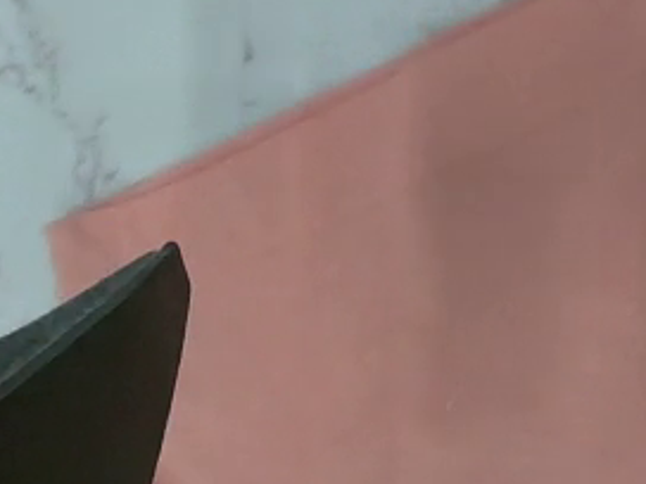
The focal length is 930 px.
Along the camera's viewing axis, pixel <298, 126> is 23.0 cm out.
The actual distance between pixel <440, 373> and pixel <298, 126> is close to 6.9 cm.
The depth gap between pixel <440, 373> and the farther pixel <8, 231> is 3.8 cm.
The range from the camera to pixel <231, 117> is 23.6 cm.
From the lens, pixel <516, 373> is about 21.5 cm away.
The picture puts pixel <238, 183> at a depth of 23.6 cm.
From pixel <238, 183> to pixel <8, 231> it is 6.7 cm.
